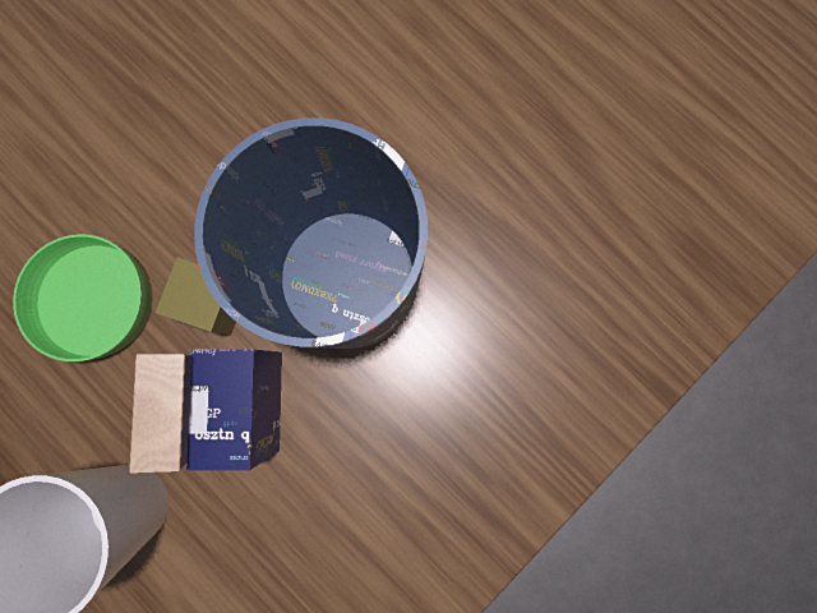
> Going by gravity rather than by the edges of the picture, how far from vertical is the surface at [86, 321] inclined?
90°.
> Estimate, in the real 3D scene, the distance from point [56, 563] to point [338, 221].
274 mm.
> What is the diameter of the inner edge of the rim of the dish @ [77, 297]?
83 mm.
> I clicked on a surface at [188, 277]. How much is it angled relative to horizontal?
0°.
